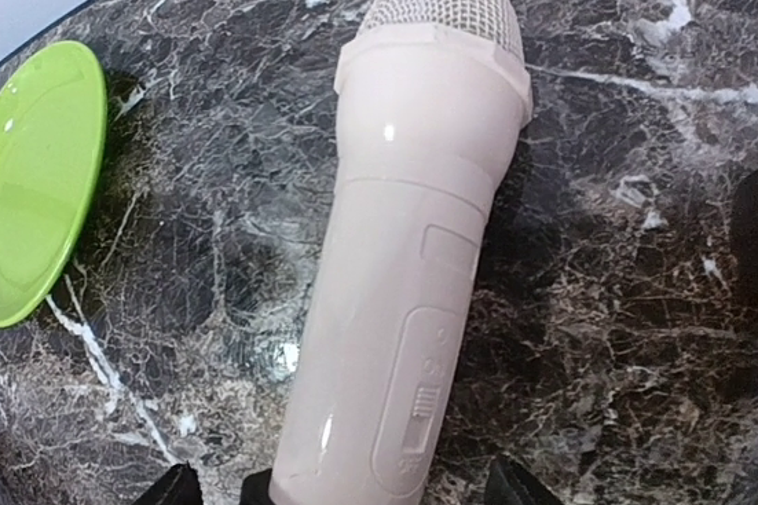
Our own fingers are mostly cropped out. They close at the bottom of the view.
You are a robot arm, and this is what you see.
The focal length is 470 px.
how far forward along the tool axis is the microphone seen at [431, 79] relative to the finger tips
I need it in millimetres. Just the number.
34
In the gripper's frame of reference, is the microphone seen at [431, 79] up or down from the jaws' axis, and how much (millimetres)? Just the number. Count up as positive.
80
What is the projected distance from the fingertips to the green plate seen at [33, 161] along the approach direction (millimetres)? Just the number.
145
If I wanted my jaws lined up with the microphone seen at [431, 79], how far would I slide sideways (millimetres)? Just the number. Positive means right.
17
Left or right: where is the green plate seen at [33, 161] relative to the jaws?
left
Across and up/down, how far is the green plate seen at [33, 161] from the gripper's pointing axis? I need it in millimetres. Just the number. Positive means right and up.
(-164, 40)
